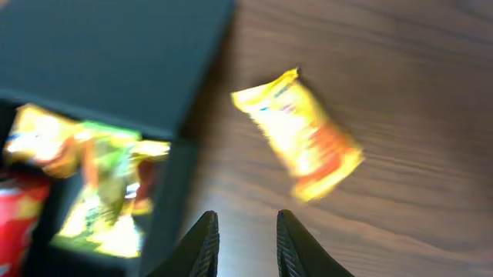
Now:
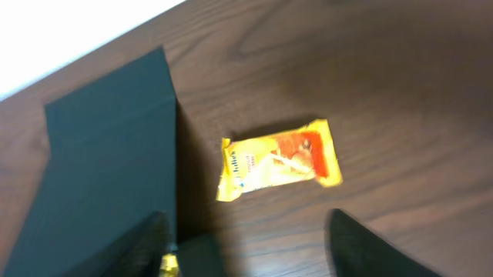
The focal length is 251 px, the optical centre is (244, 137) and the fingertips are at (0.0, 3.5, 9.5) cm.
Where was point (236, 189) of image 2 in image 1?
[254, 107]
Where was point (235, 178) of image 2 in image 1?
[266, 100]
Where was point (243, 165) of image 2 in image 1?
[282, 102]
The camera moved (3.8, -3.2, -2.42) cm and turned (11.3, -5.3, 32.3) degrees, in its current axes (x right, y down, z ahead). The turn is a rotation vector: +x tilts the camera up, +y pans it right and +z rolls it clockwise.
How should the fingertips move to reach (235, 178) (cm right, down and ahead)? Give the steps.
Same point in image 1: (266, 100)
Lens distortion: small
With the camera's turn undone = (266, 100) rotated by (-11.3, 5.3, -32.3) degrees = (278, 135)
Shift in x = 278 - 235 = 43 px
Pixels from centre = 278 - 244 = 34 px
Depth = (focal length * move right - pixels from centre * move ahead) / shift = (251 * 3.8 - 34 * (-2.42)) / 43 = (953.8 - (-82.28)) / 43 = 1036.08 / 43 = 24.1 cm
Right of the camera = (x - centre x) * depth / focal length = (235 - 244) * 24.1 / 251 = -0.9 cm
Down from the camera = (y - centre y) * depth / focal length = (178 - 137) * 24.1 / 251 = 3.9 cm
From the fingertips = (right, down, depth) - fingertips = (-0.9, 3.9, 24.1) - (0.0, 3.5, 9.5) = (-0.9, 0.4, 14.6) cm
If I closed now, would that point be between the fingertips? no
